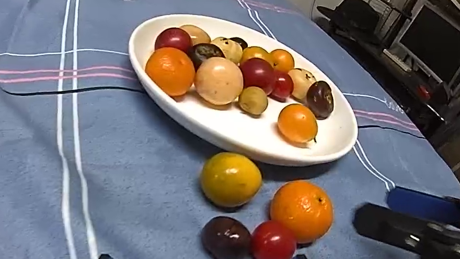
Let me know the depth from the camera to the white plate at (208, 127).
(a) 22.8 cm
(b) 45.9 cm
a
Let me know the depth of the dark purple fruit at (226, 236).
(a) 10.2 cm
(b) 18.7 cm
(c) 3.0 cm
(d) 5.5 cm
b
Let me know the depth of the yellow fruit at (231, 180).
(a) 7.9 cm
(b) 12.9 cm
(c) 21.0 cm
c
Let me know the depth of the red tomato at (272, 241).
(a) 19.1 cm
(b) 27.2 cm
a
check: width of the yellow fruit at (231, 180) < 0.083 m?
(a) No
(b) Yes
b
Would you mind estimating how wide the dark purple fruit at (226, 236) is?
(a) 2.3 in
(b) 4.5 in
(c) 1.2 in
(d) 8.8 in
c
